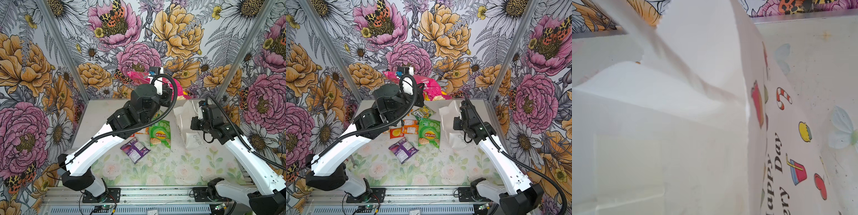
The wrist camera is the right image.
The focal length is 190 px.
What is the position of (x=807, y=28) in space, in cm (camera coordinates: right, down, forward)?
(23.0, -18.3, 44.5)

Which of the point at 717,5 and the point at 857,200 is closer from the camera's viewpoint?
the point at 717,5

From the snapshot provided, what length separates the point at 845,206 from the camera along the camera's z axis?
266mm

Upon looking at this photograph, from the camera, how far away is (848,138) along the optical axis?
0.309m

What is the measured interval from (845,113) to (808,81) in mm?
100

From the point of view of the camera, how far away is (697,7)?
94 millimetres

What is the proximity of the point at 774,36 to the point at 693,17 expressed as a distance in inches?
16.60

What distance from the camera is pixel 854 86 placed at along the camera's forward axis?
346mm

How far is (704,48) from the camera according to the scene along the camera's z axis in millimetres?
101

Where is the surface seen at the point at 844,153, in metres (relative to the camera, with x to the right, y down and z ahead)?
(0.241, 0.079, 0.301)

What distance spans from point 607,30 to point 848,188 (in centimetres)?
77.4

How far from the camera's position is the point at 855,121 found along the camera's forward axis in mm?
318

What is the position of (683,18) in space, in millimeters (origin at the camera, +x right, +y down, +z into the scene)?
(-13, -39, 99)

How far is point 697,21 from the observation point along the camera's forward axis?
0.315ft

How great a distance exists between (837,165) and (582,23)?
2.613 ft

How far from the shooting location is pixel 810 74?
1.283 feet

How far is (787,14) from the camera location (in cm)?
50.6

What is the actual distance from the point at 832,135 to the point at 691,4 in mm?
341
